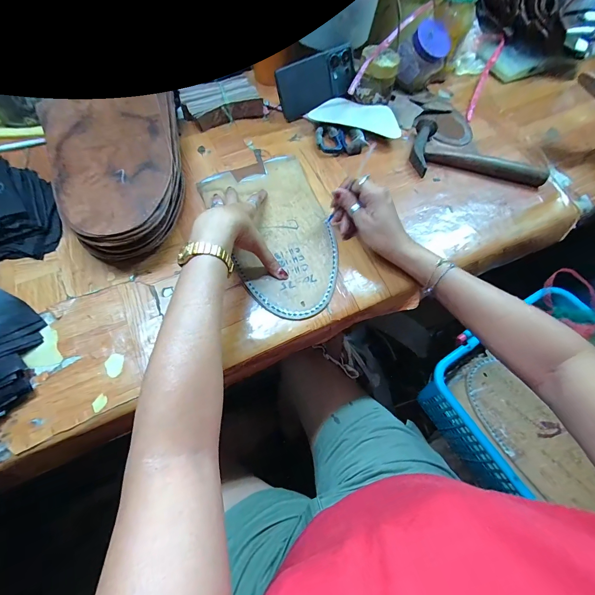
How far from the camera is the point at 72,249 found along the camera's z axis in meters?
0.445

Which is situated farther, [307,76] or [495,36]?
[495,36]

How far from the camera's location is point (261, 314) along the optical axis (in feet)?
1.340

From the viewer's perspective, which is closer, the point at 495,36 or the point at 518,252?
the point at 518,252

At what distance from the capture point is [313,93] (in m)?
0.577

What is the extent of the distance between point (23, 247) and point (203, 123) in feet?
1.122

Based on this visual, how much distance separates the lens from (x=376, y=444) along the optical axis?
492mm

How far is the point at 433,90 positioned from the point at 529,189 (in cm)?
30.4

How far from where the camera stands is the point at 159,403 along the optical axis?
0.813 feet

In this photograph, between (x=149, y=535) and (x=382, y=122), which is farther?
(x=382, y=122)

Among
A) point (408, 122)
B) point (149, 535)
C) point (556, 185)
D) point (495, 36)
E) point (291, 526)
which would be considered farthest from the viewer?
point (495, 36)

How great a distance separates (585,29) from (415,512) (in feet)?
3.389

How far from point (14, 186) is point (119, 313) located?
0.257m

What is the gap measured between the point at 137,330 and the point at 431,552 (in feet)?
1.198

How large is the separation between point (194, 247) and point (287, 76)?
415mm

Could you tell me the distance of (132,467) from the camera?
234 millimetres

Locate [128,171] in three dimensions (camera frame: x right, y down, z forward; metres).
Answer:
(-0.233, -0.174, 0.431)

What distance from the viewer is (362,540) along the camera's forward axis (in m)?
0.246

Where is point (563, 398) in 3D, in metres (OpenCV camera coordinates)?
(0.262, 0.100, 0.308)

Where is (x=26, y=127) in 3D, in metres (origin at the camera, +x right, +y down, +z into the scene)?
(-0.478, -0.300, 0.551)

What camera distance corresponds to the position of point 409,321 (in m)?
0.816

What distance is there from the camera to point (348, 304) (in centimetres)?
41.2

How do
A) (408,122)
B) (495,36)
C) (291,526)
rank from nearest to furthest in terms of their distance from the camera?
(291,526)
(408,122)
(495,36)
